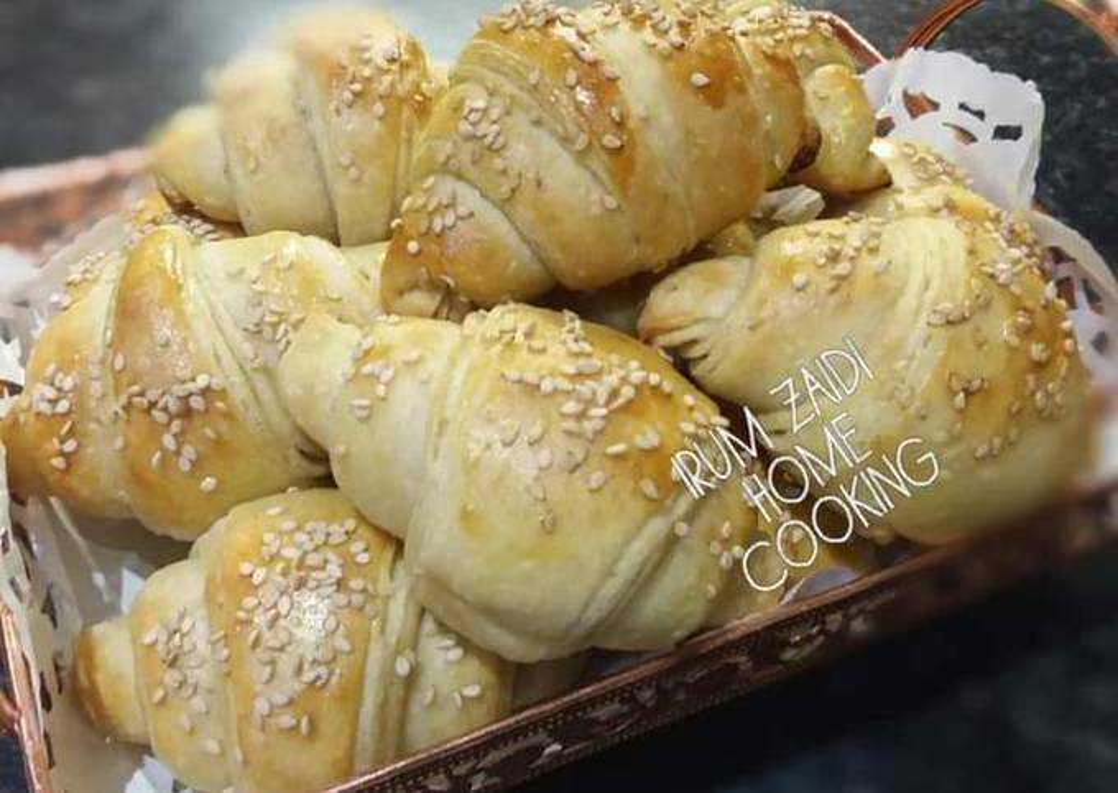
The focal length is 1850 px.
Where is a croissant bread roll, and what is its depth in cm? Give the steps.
Location: (526, 474)
Edge pixels: (293, 339), (750, 609)
Size in the image = √((750 - 293)² + (609 - 339)²) = 531 px
True size ≈ 9.8 cm
Distance from the camera = focal length × true size / size in the image = 1850 × 9.8 / 531 = 34.1 cm
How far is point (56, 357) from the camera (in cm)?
39.5
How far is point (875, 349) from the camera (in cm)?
35.3
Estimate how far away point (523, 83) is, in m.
0.353
